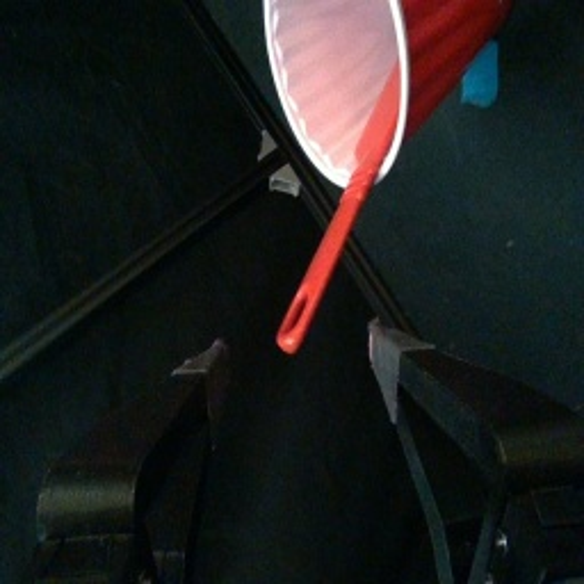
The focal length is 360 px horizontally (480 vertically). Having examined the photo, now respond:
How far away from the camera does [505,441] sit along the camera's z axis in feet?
0.237

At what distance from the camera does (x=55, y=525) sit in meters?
0.068

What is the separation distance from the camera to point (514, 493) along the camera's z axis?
71mm

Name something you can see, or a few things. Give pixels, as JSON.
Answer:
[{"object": "red plastic knife", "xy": [331, 240]}, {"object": "red cup", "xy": [379, 83]}]

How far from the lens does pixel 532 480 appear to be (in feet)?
0.234

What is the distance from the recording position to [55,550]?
68mm

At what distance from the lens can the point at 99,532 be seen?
0.225ft

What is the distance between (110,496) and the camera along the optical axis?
2.71 inches

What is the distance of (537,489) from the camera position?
0.071m
